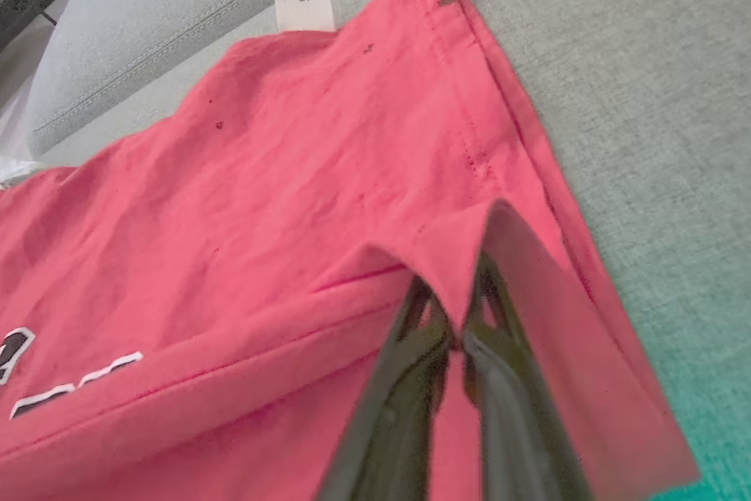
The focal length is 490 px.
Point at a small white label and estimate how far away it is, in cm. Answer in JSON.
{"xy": [305, 2], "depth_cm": 22.5}
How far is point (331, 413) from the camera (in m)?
0.12
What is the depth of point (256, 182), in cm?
18.0
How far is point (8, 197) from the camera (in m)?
0.24
